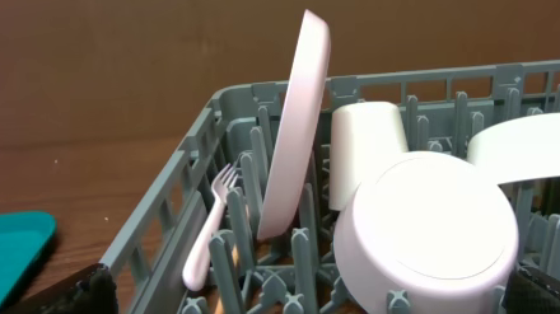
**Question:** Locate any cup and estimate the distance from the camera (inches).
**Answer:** [360, 151], 12.4in

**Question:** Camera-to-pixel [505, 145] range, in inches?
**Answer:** Approx. 11.2in.

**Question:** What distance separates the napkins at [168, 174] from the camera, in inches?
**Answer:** I can't find the napkins in this picture.

